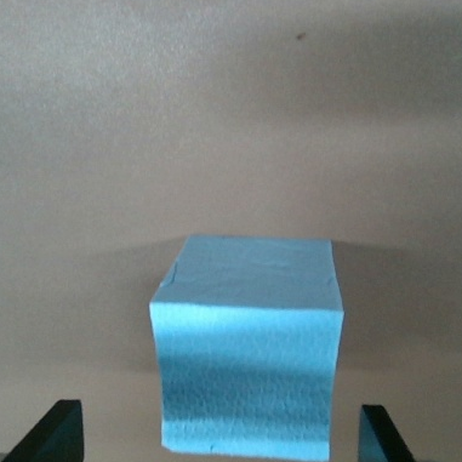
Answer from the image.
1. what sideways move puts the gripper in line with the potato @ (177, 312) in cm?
Not in the image.
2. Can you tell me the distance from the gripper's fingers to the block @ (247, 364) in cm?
3.8 cm.
